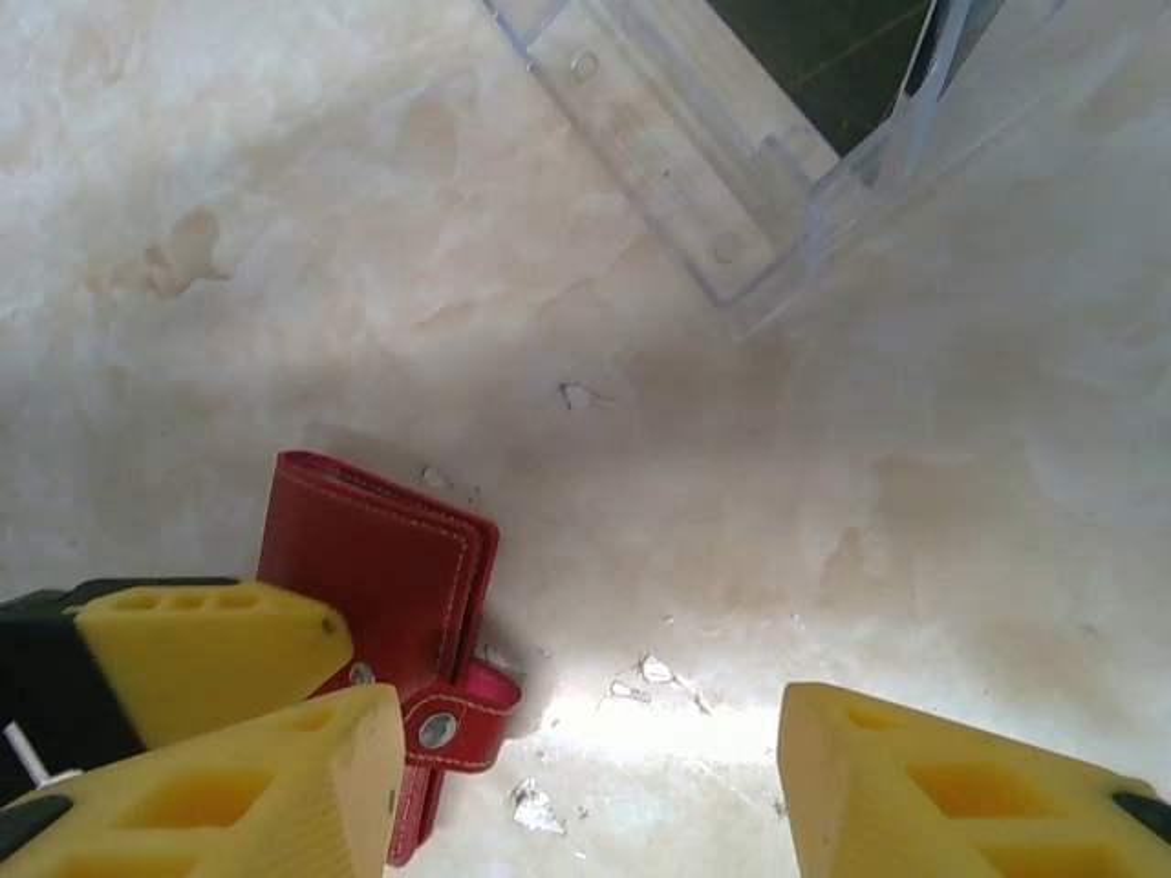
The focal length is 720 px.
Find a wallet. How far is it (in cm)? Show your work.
Position in the image: (376, 567)
Edges: (332, 457), (479, 770)
Apparent size = sqrt((479 - 332)**2 + (770 - 457)**2) = 346 px
Actual size ~ 10.0 cm
Depth = focal length * actual size / apparent size = 720 * 10.0 / 346 = 20.8 cm
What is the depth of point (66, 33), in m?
0.271
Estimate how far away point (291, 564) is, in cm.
20.3
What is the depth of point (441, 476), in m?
0.208
